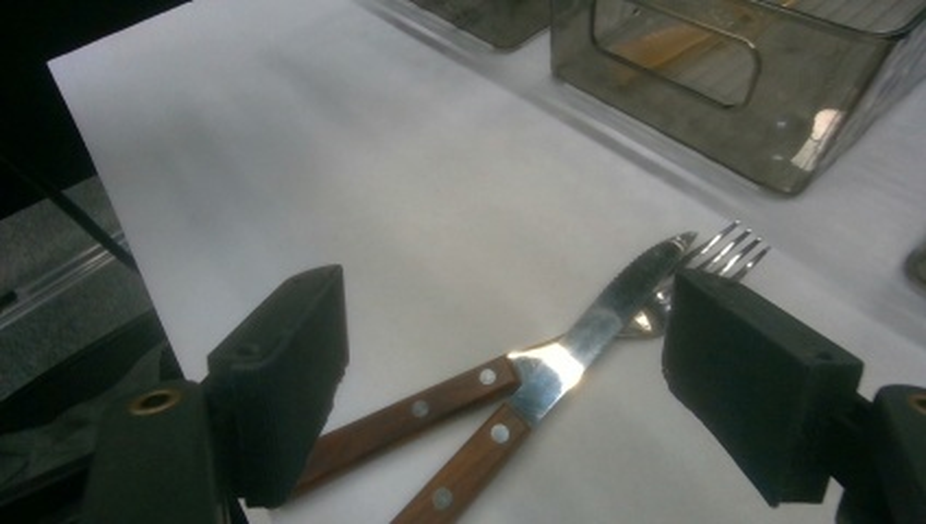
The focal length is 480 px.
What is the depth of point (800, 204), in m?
0.207
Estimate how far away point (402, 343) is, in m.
0.195
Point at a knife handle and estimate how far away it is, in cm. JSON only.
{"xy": [444, 496], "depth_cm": 14.9}
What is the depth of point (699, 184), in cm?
22.1
